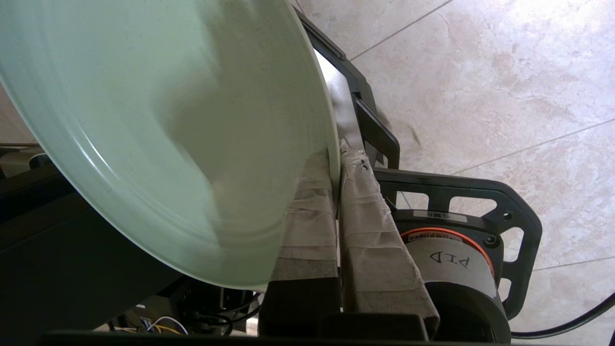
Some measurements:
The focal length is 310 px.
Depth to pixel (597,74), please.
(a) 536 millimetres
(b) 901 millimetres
a

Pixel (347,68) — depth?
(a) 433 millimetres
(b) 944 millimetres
a

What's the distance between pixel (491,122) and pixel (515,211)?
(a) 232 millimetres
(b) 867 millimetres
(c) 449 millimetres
c

